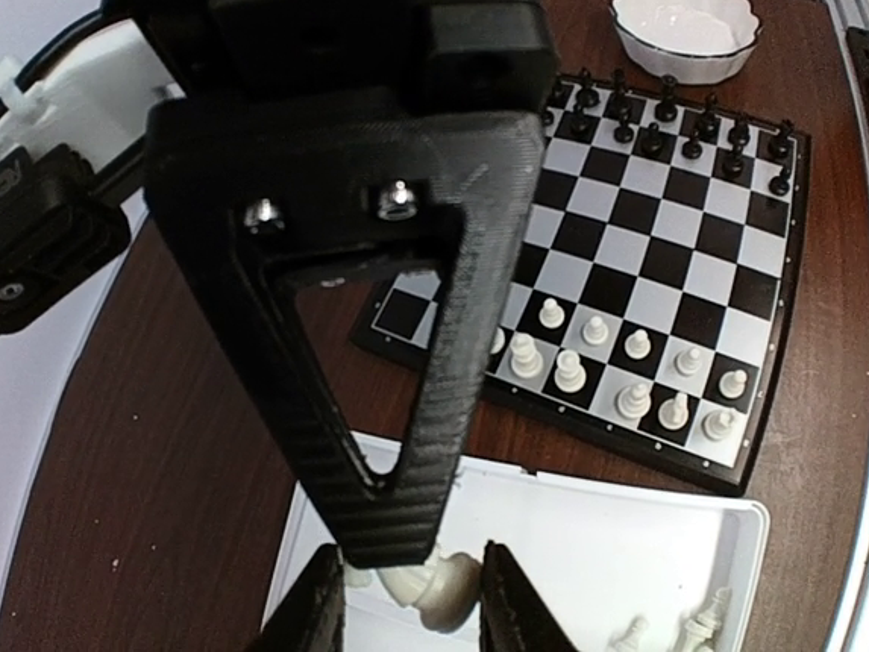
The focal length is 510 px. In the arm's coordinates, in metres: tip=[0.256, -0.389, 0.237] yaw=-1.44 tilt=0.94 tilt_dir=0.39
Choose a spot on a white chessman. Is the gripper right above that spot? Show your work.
White chessman: at (443, 590)
Where the gripper would land: (413, 568)
Gap right in the image: about 0.008 m
Gap up in the image: about -0.004 m
Image right, in the arm's axes = (cos(yaw), sin(yaw)) = (cos(-1.44), sin(-1.44)) = (0.130, -0.991)
Image up, in the arm's axes = (-sin(yaw), cos(yaw)) = (0.991, 0.130)
Move = gap right * image right + gap up * image up = 0.008 * (0.130, -0.991) + (-0.004) * (0.991, 0.130) = (-0.003, -0.008) m
New position = tip + move = (0.256, -0.389) + (-0.003, -0.008) = (0.253, -0.397) m
Length of the move = sqrt((-0.003)^2 + (-0.008)^2) = 0.009 m
Lined up (within 0.02 m)? 0.009 < 0.02, so yes
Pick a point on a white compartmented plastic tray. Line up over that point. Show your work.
White compartmented plastic tray: at (611, 554)
Where the gripper would land: (413, 568)
Gap right in the image: about 0.045 m
Gap up in the image: about -0.007 m, after correcting for the viewing angle (in raw pixels, the point is above the landing spot)
Image right, in the arm's axes = (cos(yaw), sin(yaw)) = (cos(-1.44), sin(-1.44)) = (0.130, -0.991)
Image up, in the arm's axes = (-sin(yaw), cos(yaw)) = (0.991, 0.130)
Move = gap right * image right + gap up * image up = 0.045 * (0.130, -0.991) + (-0.007) * (0.991, 0.130) = (-0.001, -0.046) m
New position = tip + move = (0.256, -0.389) + (-0.001, -0.046) = (0.255, -0.435) m
Length of the move = sqrt((-0.001)^2 + (-0.046)^2) = 0.046 m
Lined up before the move (within 0.02 m)? 0.046 >= 0.02, so no
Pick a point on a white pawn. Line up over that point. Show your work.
White pawn: at (527, 360)
Where the gripper would land: (413, 568)
Gap right in the image: about 0.005 m
Gap up in the image: about 0.113 m
Image right, in the arm's axes = (cos(yaw), sin(yaw)) = (cos(-1.44), sin(-1.44)) = (0.130, -0.991)
Image up, in the arm's axes = (-sin(yaw), cos(yaw)) = (0.991, 0.130)
Move = gap right * image right + gap up * image up = 0.005 * (0.130, -0.991) + 0.113 * (0.991, 0.130) = (0.113, 0.010) m
New position = tip + move = (0.256, -0.389) + (0.113, 0.010) = (0.369, -0.379) m
Length of the move = sqrt(0.113^2 + 0.010^2) = 0.113 m
Lined up before the move (within 0.02 m)? 0.113 >= 0.02, so no
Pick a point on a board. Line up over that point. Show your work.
Board: at (672, 249)
Where the gripper would land: (413, 568)
Gap right in the image: about 0.111 m
Gap up in the image: about 0.178 m
Image right, in the arm's axes = (cos(yaw), sin(yaw)) = (cos(-1.44), sin(-1.44)) = (0.130, -0.991)
Image up, in the arm's axes = (-sin(yaw), cos(yaw)) = (0.991, 0.130)
Move = gap right * image right + gap up * image up = 0.111 * (0.130, -0.991) + 0.178 * (0.991, 0.130) = (0.191, -0.087) m
New position = tip + move = (0.256, -0.389) + (0.191, -0.087) = (0.447, -0.476) m
Length of the move = sqrt(0.191^2 + (-0.087)^2) = 0.210 m
Lined up before the move (within 0.02 m)? 0.210 >= 0.02, so no
